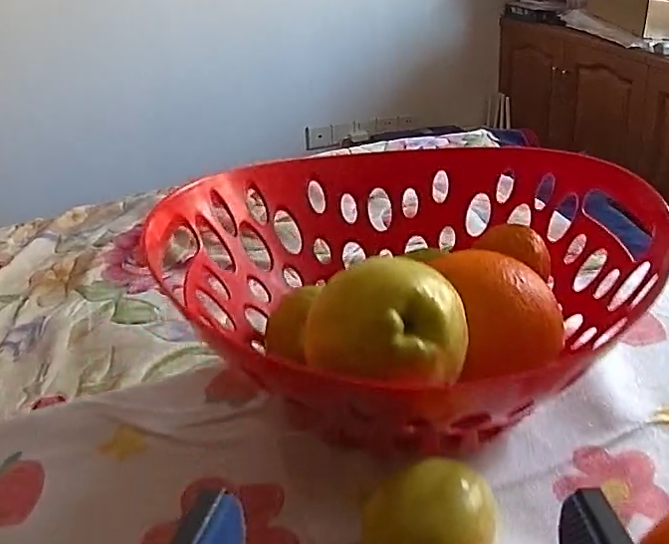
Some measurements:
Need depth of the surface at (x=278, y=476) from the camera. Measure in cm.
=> 27.3
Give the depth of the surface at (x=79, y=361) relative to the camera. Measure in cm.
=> 81.4
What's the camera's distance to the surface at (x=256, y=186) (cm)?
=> 35.8
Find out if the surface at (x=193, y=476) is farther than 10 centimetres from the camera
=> Yes
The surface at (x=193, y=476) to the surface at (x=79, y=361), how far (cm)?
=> 61.6
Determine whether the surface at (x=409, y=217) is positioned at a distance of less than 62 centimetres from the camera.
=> Yes
